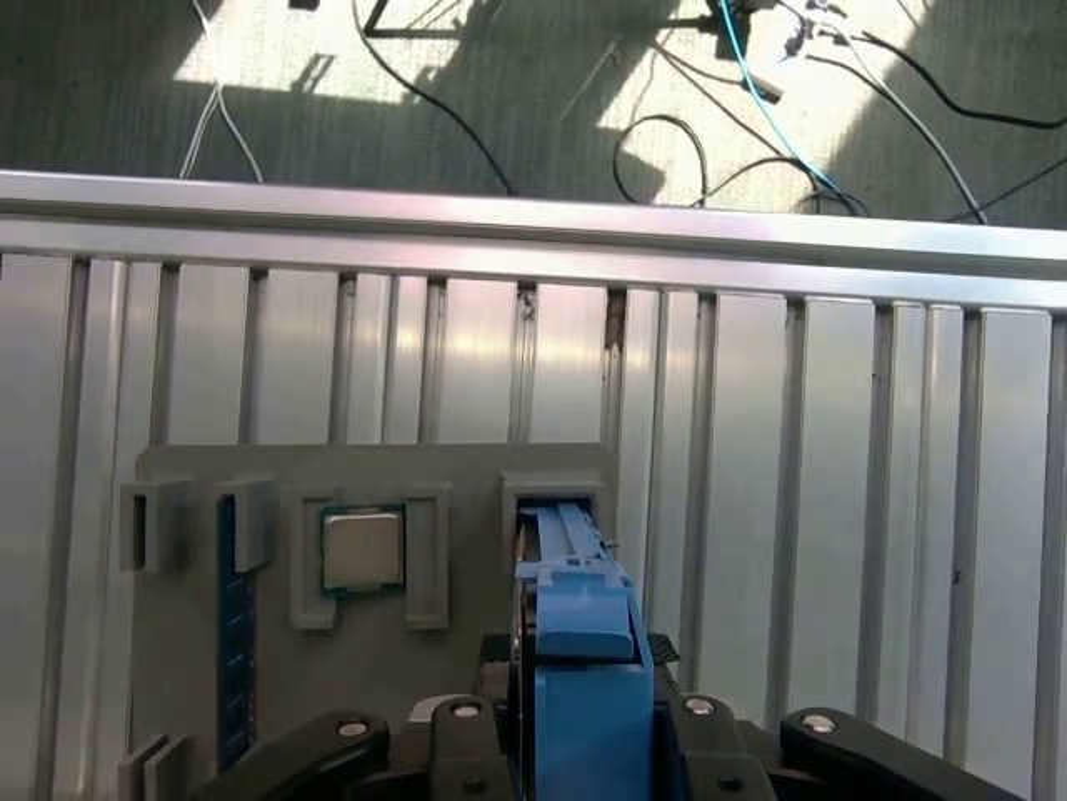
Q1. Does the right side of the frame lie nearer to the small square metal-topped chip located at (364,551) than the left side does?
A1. no

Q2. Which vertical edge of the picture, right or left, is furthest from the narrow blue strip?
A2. right

